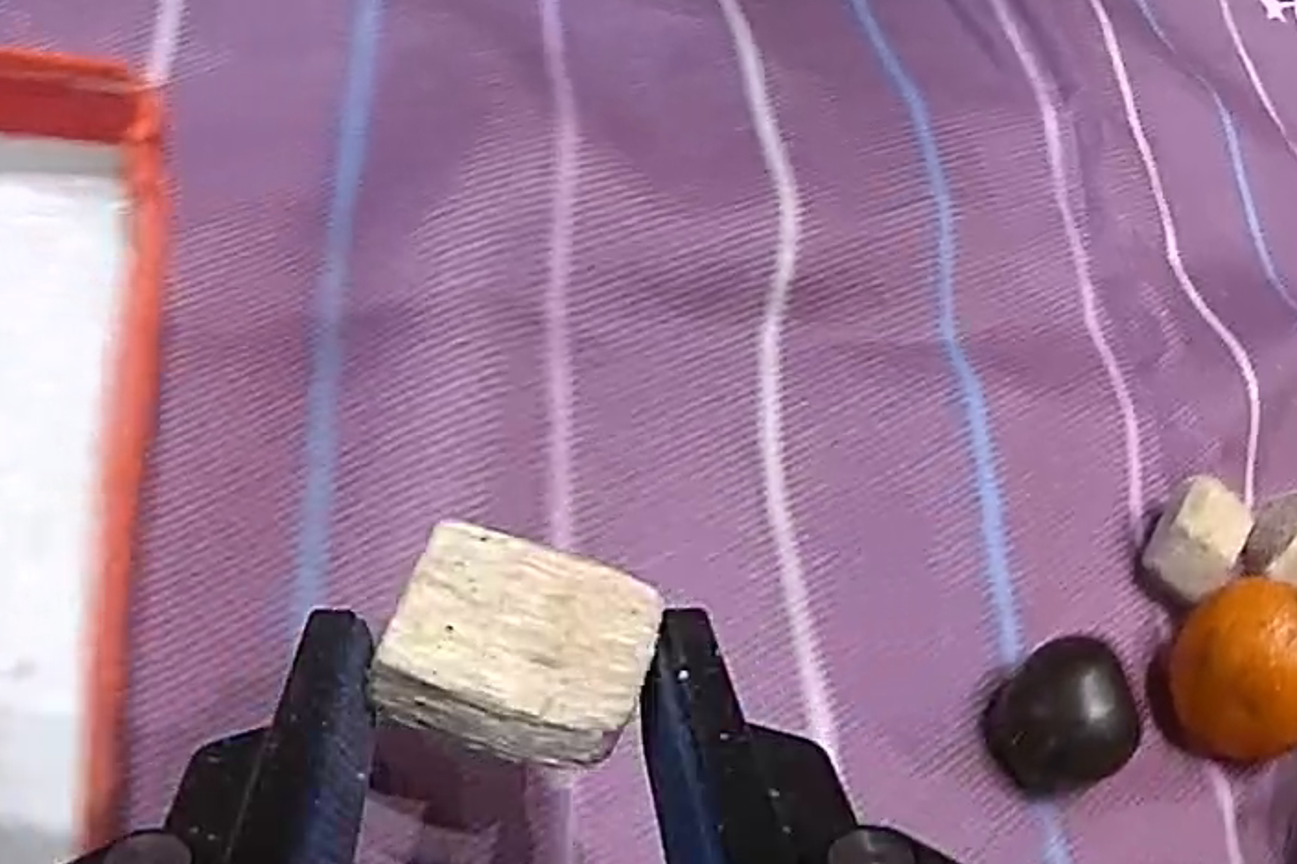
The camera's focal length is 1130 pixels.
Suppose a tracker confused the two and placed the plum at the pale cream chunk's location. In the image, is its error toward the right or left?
Left

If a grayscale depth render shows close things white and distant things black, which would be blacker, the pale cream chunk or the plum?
The plum

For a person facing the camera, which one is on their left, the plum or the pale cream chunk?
The plum

